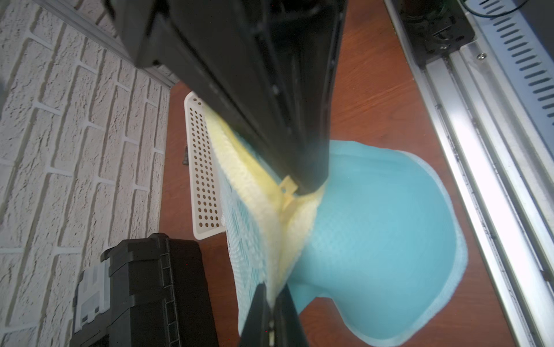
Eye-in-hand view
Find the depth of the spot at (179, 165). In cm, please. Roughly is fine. 64 centimetres.
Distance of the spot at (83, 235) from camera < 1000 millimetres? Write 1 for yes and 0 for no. 1
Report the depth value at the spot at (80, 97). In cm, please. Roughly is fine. 53 centimetres.
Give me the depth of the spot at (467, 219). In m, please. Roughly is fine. 0.26 metres.
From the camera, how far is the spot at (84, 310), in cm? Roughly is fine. 36 centimetres.
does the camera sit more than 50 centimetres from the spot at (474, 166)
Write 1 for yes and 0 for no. 0
